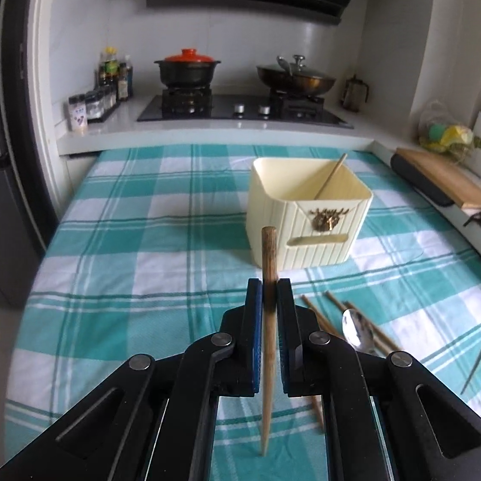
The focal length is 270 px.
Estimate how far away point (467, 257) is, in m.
0.47
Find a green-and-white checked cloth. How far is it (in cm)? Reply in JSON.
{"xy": [145, 263], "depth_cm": 36.3}
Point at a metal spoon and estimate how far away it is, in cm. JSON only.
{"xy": [358, 332], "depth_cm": 29.7}
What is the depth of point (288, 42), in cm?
107.8
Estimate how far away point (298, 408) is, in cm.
22.8
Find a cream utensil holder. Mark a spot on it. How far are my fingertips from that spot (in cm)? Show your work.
Where the fingertips would meet: pixel (266, 288), depth ≈ 13.1 cm
Cream utensil holder: pixel (317, 232), depth ≈ 35.7 cm
Forward = object depth − fingertip depth = 35.7 − 13.1 = 22.6 cm
Right of the fingertips ≈ 6.9 cm
Down from the fingertips ≈ -1.7 cm
Straight-line distance = √(forward² + right² + down²) = √(22.6² + 6.9² + (-1.7)²) = 23.7 cm
